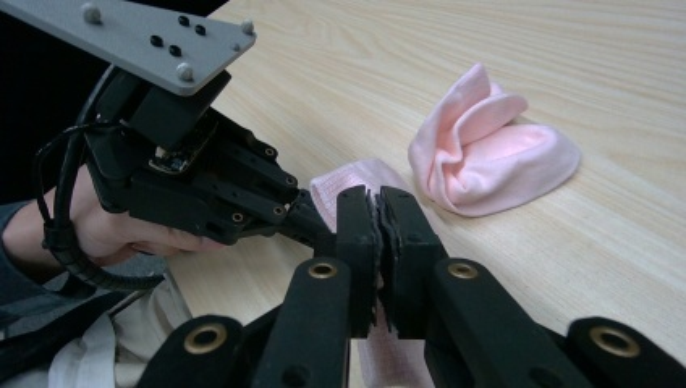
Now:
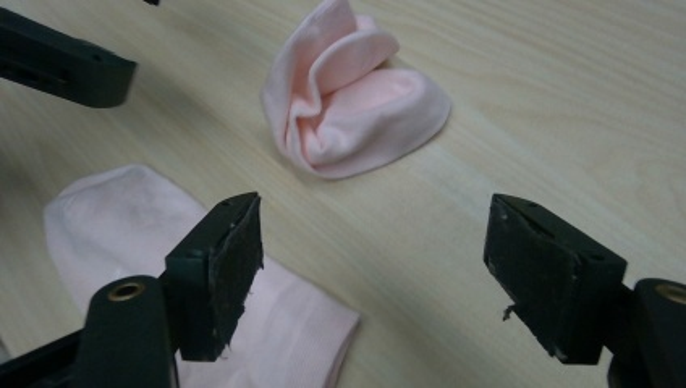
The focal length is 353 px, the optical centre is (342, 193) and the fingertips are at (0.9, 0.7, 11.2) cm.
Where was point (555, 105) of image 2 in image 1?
out of view
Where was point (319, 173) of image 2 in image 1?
[460, 211]
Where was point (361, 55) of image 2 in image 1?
[496, 113]
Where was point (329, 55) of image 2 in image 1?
[471, 114]
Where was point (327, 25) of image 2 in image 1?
[468, 91]
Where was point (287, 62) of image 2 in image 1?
[436, 120]
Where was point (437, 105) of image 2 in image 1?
[568, 154]
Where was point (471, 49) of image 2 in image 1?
[595, 106]
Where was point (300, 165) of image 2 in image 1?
[443, 204]
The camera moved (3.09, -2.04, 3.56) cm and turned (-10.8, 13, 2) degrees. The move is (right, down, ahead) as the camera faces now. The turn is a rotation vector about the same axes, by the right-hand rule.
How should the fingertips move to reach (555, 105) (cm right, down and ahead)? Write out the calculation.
In image 1: out of view, so can't triangulate
Estimated depth ≈ 17.6 cm
Right of the camera = (x − centre x) × depth / focal length = (555 − 342) × 17.6 / 353 = 10.6 cm
Down from the camera = (y − centre y) × depth / focal length = (105 − 193) × 17.6 / 353 = -4.4 cm
Offset = (right, down, depth) − fingertips = (10.6, -4.4, 17.6) − (0.9, 0.7, 11.2) = (9.7, -5.1, 6.4) cm
Would the fingertips close on that exact spot? no
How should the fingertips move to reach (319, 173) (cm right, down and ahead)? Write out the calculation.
In image 1: (460, 211)
Lens distortion: small
Without the rotation = (460, 211) rotated by (10.8, -13, -2) degrees = (376, 142)
Shift in x = 376 − 319 = 57 px
Pixels from centre = 376 − 342 = 34 px
Depth = (focal length × move right − pixels from centre × move ahead) / shift = (353 × 3.09 − 34 × 3.56) / 57 = (1090.77 − 121.04) / 57 = 969.73 / 57 = 17.0 cm
Right of the camera = (x − centre x) × depth / focal length = (319 − 342) × 17.0 / 353 = -1.1 cm
Down from the camera = (y − centre y) × depth / focal length = (173 − 193) × 17.0 / 353 = -1.0 cm
Offset = (right, down, depth) − fingertips = (-1.1, -1.0, 17.0) − (0.9, 0.7, 11.2) = (-2.0, -1.7, 5.8) cm
Would the fingertips close on that exact spot? no
